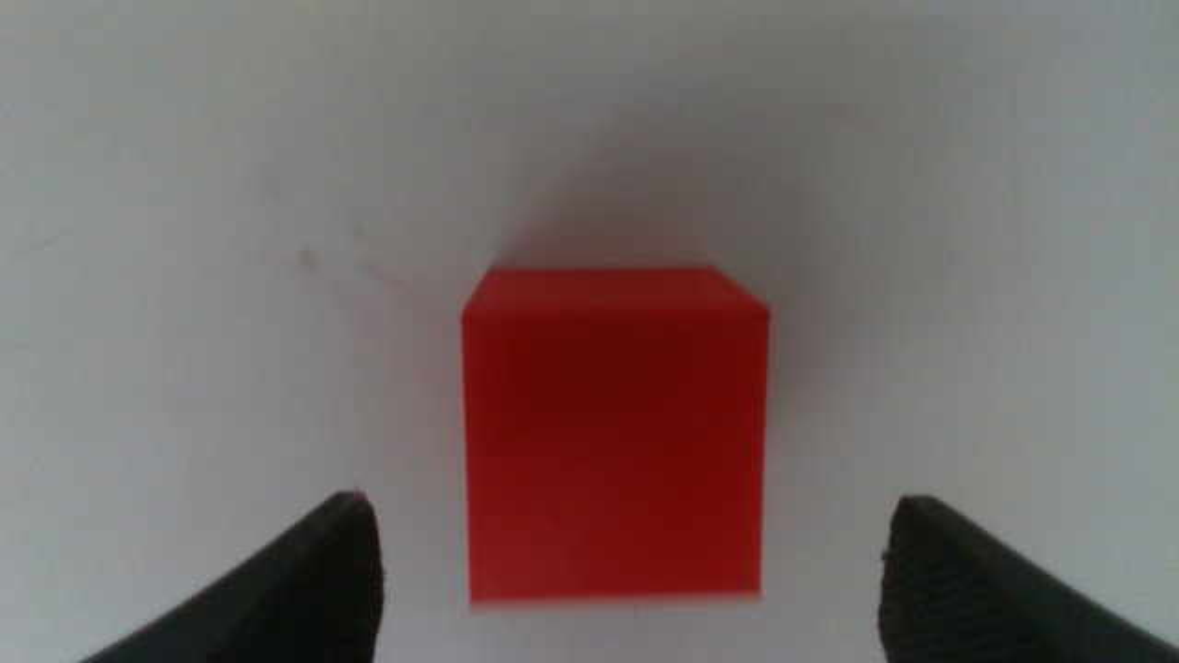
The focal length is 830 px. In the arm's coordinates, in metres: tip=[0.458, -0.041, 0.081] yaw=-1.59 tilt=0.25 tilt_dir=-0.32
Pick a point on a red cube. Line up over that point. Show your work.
Red cube: pixel (616, 358)
Going straight down, the gripper lands at: (617, 523)
Error right in the image ≈ 0.000 m
Error up in the image ≈ 0.027 m
Image right, in the arm's axes = (cos(yaw), sin(yaw)) = (cos(-1.59), sin(-1.59)) = (-0.019, -1.000)
Image up, in the arm's axes = (-sin(yaw), cos(yaw)) = (1.000, -0.019)
Move = error right × image right + error up × image up = 0.000 × (-0.019, -1.000) + 0.027 × (1.000, -0.019) = (0.027, -0.001) m
Goal = tip + move = (0.458, -0.041) + (0.027, -0.001) = (0.485, -0.042) m
Distance to move = √(0.027² + (-0.001)²) = 0.027 m
Lined up already (within 0.02 m)? 0.027 ≥ 0.02, so no
